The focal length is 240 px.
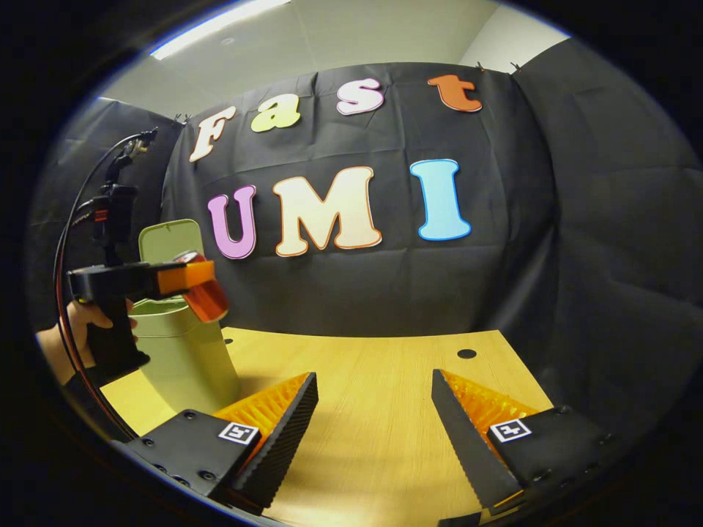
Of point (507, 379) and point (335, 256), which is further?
point (335, 256)

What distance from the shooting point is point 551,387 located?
1.799ft

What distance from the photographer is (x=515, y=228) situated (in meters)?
0.630

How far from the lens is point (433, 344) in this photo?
2.169 feet

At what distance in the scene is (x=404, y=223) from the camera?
2.372ft

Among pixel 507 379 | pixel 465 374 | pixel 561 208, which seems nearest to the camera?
pixel 507 379

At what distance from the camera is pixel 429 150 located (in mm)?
688

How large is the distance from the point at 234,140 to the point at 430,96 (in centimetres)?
86.5

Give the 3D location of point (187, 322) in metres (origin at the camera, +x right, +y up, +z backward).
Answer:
(-0.302, -0.116, -0.336)

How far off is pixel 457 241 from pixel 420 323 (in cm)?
33.2

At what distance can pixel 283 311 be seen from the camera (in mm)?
844

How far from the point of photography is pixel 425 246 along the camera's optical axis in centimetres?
71.1

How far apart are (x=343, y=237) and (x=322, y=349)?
0.419 m

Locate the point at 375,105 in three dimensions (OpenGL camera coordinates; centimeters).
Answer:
(7.2, 70.7, -72.5)

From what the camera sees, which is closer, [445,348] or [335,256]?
[445,348]

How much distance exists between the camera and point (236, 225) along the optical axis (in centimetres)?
85.4

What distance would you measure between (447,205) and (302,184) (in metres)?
0.505
